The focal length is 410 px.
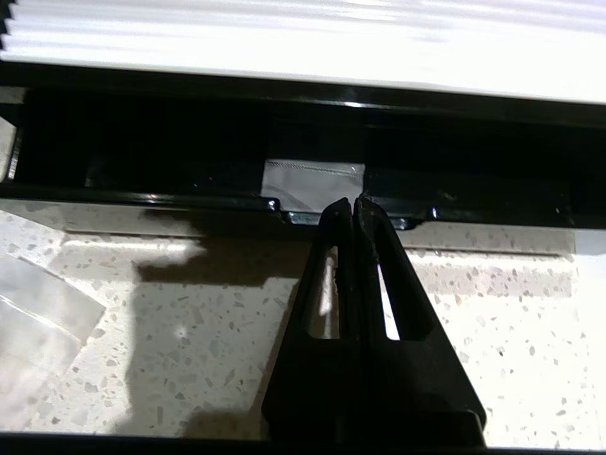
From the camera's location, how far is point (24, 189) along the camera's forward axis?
0.116 metres

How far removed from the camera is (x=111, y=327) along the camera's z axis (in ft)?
0.524

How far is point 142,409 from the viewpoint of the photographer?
15.3cm

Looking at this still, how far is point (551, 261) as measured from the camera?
0.173 m

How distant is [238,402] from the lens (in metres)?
0.154

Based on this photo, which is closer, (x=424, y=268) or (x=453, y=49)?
(x=453, y=49)

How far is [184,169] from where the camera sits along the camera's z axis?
6.52 inches

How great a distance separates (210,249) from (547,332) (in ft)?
0.470

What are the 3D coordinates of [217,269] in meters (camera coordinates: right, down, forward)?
(-0.034, 0.017, 0.167)

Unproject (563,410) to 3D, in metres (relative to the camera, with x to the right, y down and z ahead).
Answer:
(0.104, 0.073, 0.157)

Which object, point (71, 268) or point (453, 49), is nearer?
point (453, 49)

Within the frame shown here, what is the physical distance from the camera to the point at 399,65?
4.54 inches

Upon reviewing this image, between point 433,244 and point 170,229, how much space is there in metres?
0.097

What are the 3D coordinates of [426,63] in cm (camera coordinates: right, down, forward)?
(3.5, -4.7, 11.6)

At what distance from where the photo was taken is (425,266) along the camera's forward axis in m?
0.171

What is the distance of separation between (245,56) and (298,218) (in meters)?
0.050

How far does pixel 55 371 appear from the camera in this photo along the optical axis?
6.04 inches

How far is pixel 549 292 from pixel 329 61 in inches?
5.28

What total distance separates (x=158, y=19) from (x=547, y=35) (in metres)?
0.114

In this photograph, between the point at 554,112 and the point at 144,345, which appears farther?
the point at 144,345

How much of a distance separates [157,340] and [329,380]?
0.106 meters
